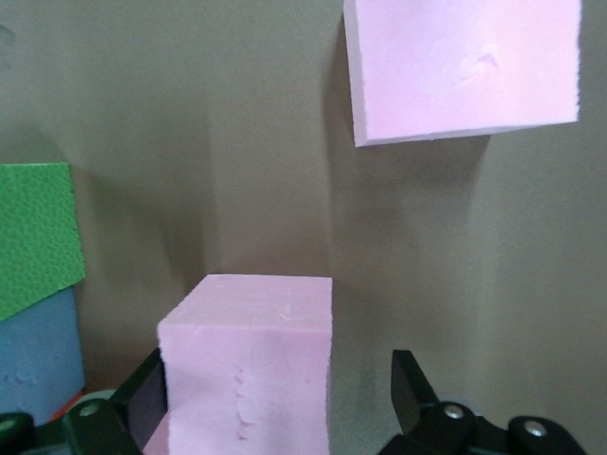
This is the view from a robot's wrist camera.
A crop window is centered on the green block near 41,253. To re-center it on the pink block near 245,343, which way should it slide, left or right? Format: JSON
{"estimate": "right"}
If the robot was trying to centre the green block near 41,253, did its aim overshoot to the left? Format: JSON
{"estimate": "no"}
